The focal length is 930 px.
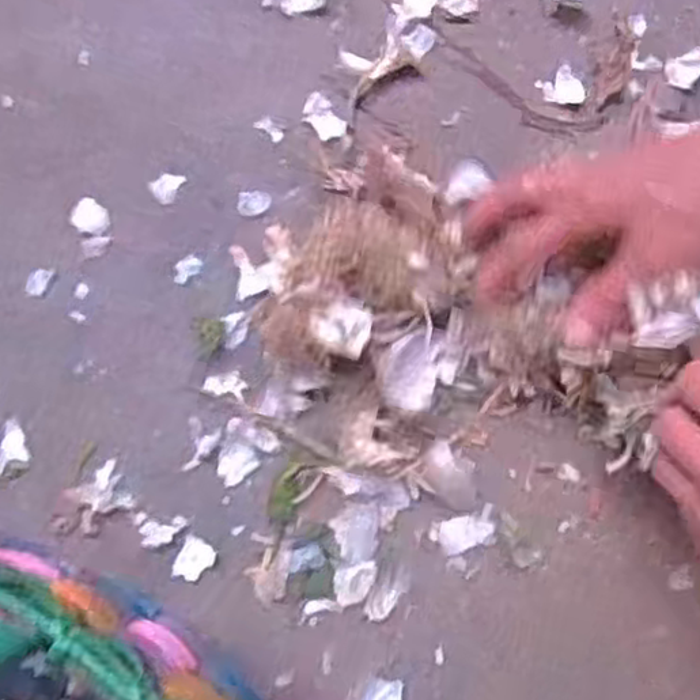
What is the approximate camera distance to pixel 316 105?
1.796 ft

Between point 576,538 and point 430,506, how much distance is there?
7.9 cm

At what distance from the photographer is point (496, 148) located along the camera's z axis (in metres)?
0.536

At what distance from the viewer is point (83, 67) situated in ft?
1.898

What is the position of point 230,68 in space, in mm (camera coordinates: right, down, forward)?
(-72, -173, 569)

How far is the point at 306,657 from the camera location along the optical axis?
0.489 meters

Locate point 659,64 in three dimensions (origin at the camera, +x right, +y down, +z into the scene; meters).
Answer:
(0.188, -0.173, 0.532)

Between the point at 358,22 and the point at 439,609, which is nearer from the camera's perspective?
the point at 439,609

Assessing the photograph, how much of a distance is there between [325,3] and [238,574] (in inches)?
13.26

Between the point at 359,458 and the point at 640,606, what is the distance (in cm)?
16.5

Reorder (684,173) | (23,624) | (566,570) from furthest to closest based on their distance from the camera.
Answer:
(566,570), (684,173), (23,624)

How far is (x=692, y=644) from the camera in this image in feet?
1.538

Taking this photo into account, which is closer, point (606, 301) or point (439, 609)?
point (606, 301)

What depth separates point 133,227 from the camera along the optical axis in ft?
1.793

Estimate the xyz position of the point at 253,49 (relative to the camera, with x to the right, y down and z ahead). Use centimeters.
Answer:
(-5.9, -18.5, 56.8)

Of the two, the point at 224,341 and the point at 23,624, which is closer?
the point at 23,624

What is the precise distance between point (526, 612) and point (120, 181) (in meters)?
0.331

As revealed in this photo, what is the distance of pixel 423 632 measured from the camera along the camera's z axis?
0.488 metres

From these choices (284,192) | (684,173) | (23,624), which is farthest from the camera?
(284,192)

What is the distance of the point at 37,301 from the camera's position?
543 mm

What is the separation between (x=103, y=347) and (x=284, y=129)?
161mm

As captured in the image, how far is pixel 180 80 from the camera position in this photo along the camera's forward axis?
0.572 m

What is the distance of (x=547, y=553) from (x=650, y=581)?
5.5 centimetres
